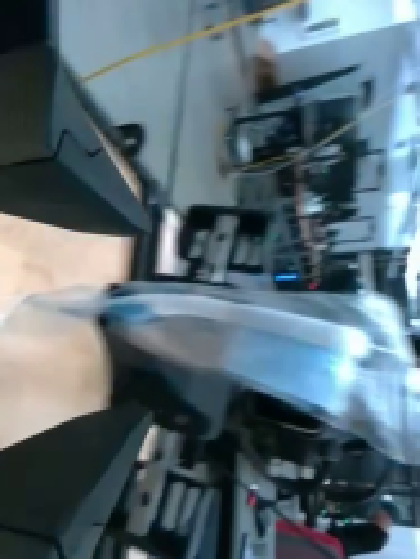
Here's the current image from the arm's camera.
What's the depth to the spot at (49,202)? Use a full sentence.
The depth of the spot at (49,202) is 8 cm.
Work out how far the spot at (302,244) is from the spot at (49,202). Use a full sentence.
Going straight from the spot at (302,244) to the spot at (49,202) covers 565 cm.
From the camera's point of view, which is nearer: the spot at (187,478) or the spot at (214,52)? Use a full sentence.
In the depth comparison of the spot at (187,478) and the spot at (214,52), the closer one is the spot at (187,478).
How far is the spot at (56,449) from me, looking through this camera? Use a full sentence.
In this image, the depth of the spot at (56,449) is roughly 8 cm.
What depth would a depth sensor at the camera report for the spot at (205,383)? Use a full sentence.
The spot at (205,383) appears at a camera distance of 18 cm.
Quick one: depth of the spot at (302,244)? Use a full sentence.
The distance between the lens and the spot at (302,244) is 554 cm.
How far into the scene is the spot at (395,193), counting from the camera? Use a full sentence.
Looking through the camera, the spot at (395,193) is about 510 cm away.
